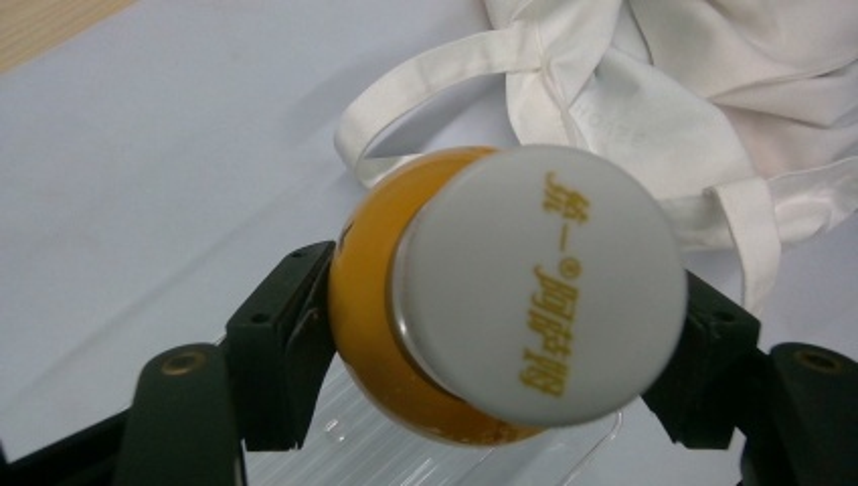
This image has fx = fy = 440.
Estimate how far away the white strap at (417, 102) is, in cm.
26.4
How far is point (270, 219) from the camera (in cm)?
28.7
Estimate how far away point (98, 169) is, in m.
0.28
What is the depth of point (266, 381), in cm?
6.9
